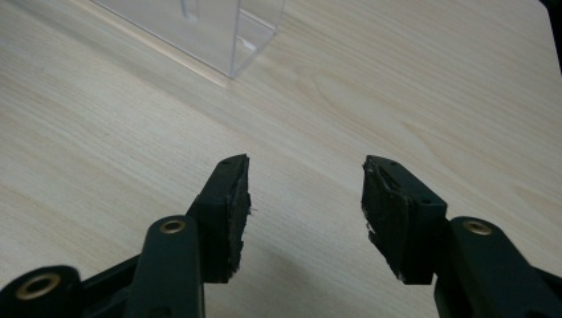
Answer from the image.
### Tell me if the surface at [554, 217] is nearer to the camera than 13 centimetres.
No.

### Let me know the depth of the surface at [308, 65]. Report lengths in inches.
8.0 inches.

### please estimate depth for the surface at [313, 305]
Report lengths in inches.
5.1 inches.

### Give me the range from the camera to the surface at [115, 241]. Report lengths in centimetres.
12.2 centimetres.

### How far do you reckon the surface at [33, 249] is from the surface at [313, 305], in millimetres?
117 millimetres.

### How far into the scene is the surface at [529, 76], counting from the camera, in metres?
0.273 metres.

